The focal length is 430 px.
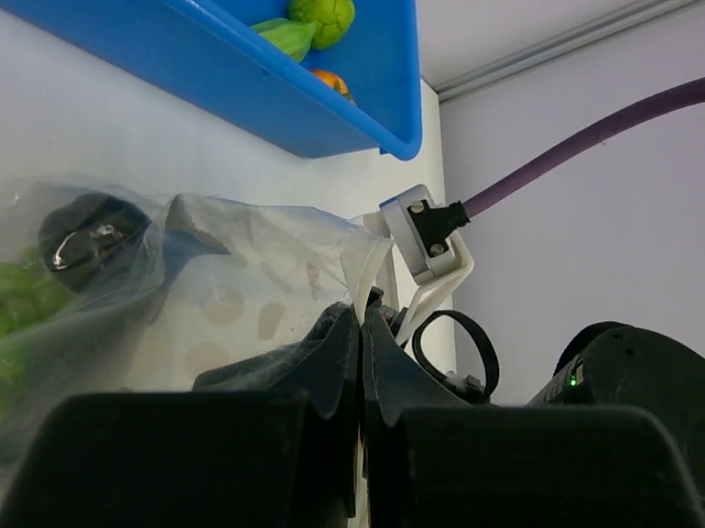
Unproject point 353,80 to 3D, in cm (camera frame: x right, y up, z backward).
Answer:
(-0.6, 20.9, -48.6)

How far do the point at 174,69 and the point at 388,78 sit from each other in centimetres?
23.2

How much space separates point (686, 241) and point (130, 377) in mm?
688

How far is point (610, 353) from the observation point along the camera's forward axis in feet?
0.450

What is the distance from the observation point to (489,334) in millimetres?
731

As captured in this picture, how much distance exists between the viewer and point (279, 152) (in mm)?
455

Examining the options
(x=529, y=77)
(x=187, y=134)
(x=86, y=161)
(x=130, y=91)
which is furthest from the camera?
(x=529, y=77)

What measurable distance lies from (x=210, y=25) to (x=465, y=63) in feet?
2.128

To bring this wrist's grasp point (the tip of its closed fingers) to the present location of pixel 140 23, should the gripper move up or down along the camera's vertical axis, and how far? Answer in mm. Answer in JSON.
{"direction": "up", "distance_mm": 169}

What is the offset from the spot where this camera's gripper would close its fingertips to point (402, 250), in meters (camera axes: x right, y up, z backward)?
(0.018, 0.025, -0.037)

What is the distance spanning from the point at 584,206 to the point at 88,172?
665mm

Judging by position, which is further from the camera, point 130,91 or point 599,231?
point 599,231

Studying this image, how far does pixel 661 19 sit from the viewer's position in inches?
25.78

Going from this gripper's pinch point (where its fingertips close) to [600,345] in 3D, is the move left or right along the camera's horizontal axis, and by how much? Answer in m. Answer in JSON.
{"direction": "right", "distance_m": 0.078}

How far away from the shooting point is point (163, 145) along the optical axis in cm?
34.8

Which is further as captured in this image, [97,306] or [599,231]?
[599,231]

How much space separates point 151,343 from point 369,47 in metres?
0.393

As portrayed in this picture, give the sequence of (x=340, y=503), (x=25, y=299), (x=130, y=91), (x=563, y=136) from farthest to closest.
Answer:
(x=563, y=136), (x=130, y=91), (x=25, y=299), (x=340, y=503)

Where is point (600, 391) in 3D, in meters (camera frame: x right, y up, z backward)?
(0.073, -0.038, -0.127)

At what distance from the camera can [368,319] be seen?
13.2cm

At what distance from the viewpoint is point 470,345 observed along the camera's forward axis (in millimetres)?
730

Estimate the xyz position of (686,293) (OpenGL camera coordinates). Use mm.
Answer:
(449, -39, -581)

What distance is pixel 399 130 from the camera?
443 mm

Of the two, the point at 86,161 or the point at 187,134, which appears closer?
the point at 86,161

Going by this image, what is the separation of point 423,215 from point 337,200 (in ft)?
1.143

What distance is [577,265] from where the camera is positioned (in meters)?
0.669

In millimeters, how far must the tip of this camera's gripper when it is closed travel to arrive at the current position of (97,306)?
187
